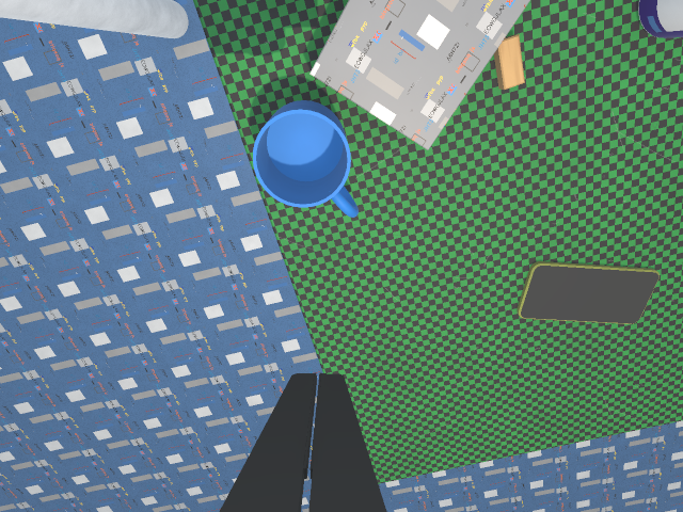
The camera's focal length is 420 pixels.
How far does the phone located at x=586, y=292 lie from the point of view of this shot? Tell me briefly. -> 50.1 cm, roughly.
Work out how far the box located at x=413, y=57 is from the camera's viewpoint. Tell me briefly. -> It's 34.3 cm away.
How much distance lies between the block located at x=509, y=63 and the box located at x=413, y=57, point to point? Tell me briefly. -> My estimate is 10.3 cm.
